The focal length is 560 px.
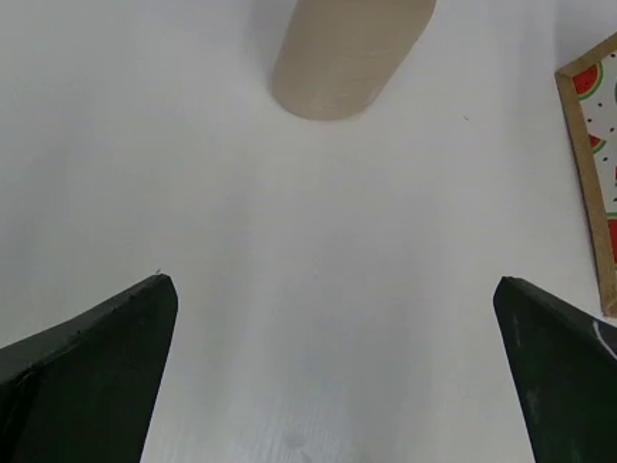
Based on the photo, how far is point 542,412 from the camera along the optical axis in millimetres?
116

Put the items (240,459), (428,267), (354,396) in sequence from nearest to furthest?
(240,459)
(354,396)
(428,267)

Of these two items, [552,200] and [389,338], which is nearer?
[389,338]

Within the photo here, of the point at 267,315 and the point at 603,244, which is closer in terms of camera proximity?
the point at 267,315

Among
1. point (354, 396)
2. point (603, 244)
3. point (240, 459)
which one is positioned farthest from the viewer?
point (603, 244)

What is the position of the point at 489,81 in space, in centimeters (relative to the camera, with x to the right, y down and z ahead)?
(15.4, -12.7, 46.0)

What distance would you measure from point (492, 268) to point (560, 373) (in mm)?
319

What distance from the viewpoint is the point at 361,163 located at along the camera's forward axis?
0.409 m

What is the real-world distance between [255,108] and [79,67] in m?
0.120

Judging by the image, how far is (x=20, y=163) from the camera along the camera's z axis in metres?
0.353

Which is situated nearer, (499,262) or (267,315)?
(267,315)

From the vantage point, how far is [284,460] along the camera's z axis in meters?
0.343

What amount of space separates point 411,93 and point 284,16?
0.379 ft

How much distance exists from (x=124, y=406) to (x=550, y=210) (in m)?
0.403

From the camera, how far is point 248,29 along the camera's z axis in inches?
16.40

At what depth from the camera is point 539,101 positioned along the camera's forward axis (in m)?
0.468

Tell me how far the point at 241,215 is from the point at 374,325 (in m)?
0.117

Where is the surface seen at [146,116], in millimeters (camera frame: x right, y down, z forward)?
(-109, -78, 379)

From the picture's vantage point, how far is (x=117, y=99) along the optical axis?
1.240 feet

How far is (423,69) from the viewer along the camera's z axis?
0.446 m

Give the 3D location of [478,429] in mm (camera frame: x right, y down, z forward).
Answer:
(117, 136, 377)

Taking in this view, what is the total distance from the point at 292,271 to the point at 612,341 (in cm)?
28.8

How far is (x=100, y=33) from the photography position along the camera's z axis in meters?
0.388
